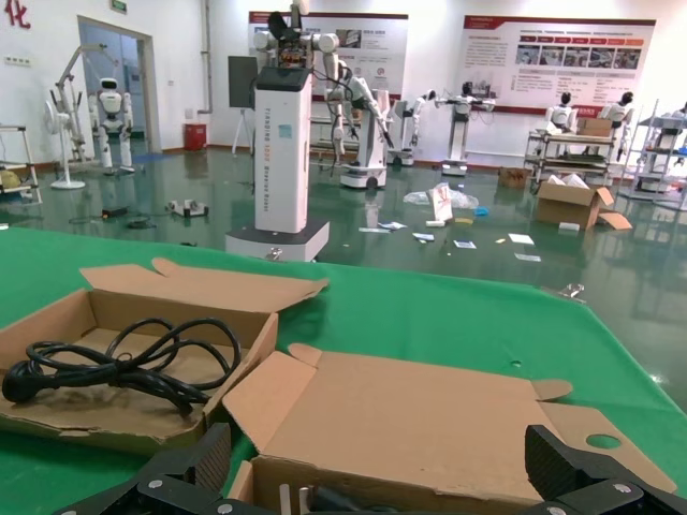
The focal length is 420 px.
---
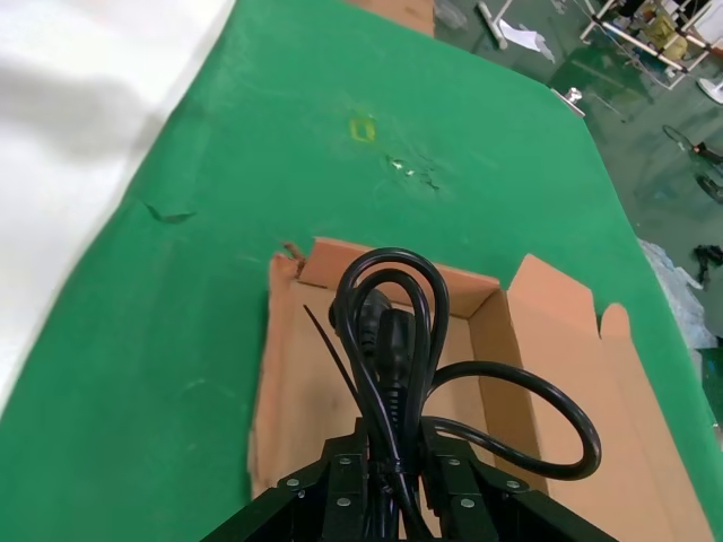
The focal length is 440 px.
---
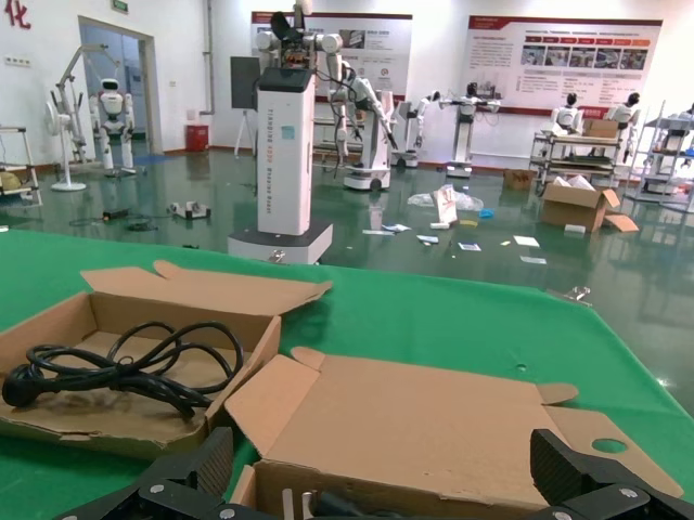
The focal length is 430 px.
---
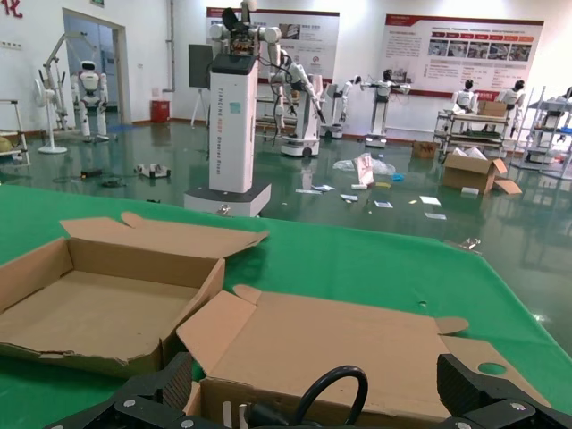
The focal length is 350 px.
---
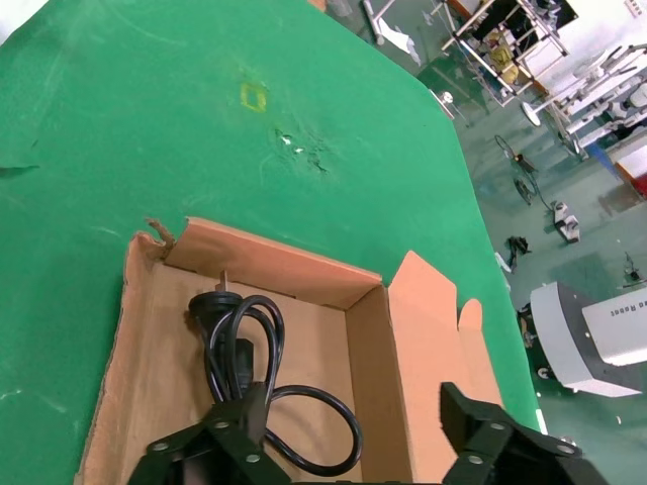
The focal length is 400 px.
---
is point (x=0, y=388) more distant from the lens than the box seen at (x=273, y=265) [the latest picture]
no
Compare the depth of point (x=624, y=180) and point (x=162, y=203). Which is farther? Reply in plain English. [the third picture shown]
That's point (x=624, y=180).
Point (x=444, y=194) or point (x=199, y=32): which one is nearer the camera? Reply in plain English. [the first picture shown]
Point (x=444, y=194).
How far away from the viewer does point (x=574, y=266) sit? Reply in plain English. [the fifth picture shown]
335 centimetres or so.
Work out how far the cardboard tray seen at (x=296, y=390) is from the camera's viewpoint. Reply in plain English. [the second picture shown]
About 33 centimetres from the camera.
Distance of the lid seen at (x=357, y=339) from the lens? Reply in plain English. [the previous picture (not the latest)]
40 centimetres or so.
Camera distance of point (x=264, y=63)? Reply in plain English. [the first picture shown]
Maybe 249 centimetres.
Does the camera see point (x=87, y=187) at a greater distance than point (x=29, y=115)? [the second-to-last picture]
no
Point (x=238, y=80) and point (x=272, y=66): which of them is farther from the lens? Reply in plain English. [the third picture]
Point (x=238, y=80) is farther.
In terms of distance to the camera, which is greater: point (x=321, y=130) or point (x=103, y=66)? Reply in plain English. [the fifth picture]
The farther one is point (x=321, y=130).
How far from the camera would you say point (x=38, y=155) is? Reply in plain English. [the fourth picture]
Its depth is about 468 centimetres.
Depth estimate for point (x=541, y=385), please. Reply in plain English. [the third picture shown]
Estimated at 48 centimetres.
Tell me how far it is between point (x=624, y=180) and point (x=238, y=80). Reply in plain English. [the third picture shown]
I get 609 centimetres.
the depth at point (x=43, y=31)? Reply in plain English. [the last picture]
It's about 29 centimetres away.
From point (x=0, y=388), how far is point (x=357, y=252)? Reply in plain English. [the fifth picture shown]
About 31 centimetres, straight-line.
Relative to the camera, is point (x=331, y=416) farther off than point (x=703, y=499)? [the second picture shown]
no
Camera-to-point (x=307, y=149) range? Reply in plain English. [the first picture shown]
I'd estimate 265 centimetres.
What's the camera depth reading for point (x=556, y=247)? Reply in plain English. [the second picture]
It's about 56 centimetres away.
